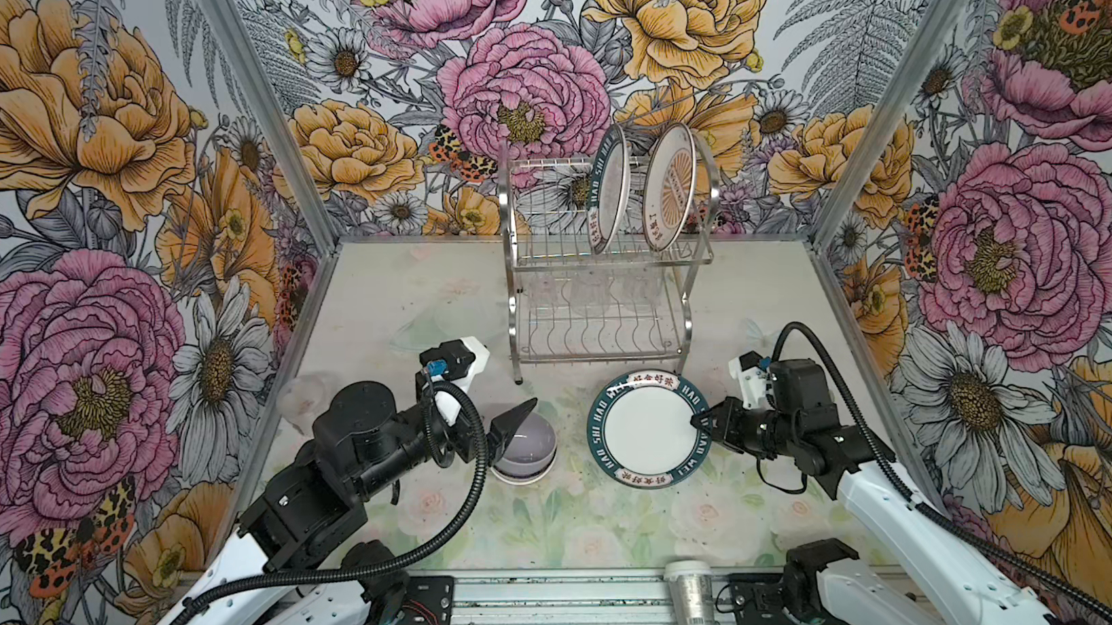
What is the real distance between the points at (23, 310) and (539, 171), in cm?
84.5
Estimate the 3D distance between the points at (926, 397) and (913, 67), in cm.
60.2
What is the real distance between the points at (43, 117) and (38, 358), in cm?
26.7
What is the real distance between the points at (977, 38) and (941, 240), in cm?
32.7
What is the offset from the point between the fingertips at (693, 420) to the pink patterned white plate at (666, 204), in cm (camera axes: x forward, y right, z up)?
3.3, -3.5, 34.9
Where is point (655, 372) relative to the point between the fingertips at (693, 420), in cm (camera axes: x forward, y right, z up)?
5.7, -5.0, 6.7
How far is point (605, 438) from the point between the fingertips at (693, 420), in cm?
14.4
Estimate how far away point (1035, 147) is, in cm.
73.0
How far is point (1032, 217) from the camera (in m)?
0.730
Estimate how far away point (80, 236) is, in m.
0.617
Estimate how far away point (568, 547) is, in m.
0.804
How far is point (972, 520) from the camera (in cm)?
83.3
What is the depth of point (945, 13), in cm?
86.4
